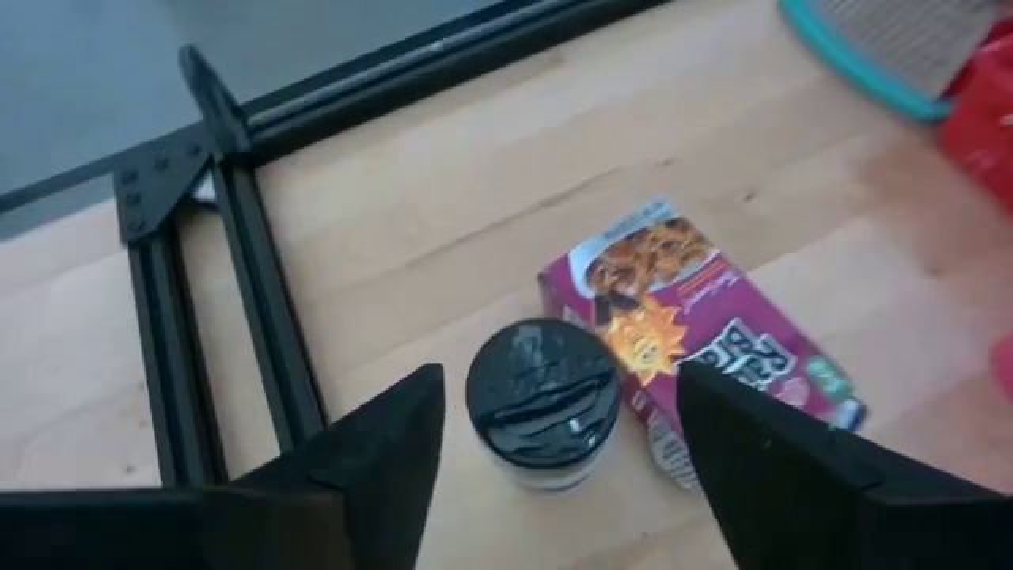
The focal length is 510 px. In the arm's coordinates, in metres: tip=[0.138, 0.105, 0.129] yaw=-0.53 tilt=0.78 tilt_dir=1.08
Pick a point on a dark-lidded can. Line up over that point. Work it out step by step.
Dark-lidded can: pixel (540, 402)
Where the gripper would land: (551, 423)
Gap right in the image ≈ -0.003 m
Gap up in the image ≈ 0.007 m
Image right, in the arm's axes = (cos(yaw), sin(yaw)) = (cos(-0.53), sin(-0.53)) = (0.863, -0.506)
Image up, in the arm's axes = (-sin(yaw), cos(yaw)) = (0.506, 0.863)
Move = gap right × image right + gap up × image up = -0.003 × (0.863, -0.506) + 0.007 × (0.506, 0.863) = (0.001, 0.008) m
Goal = tip + move = (0.138, 0.105) + (0.001, 0.008) = (0.139, 0.113) m
Length of the move = √(0.001² + 0.008²) = 0.008 m
Lined up already (within 0.02 m)? 0.008 < 0.02, so yes
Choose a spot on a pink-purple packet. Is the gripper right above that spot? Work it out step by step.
Pink-purple packet: pixel (695, 342)
Where the gripper would land: (551, 423)
Gap right in the image ≈ 0.064 m
Gap up in the image ≈ 0.042 m
Image right, in the arm's axes = (cos(yaw), sin(yaw)) = (cos(-0.53), sin(-0.53)) = (0.863, -0.506)
Image up, in the arm's axes = (-sin(yaw), cos(yaw)) = (0.506, 0.863)
Move = gap right × image right + gap up × image up = 0.064 × (0.863, -0.506) + 0.042 × (0.506, 0.863) = (0.076, 0.004) m
Goal = tip + move = (0.138, 0.105) + (0.076, 0.004) = (0.214, 0.109) m
Length of the move = √(0.076² + 0.004²) = 0.076 m
Lined up (within 0.02 m)? 0.076 ≥ 0.02, so no
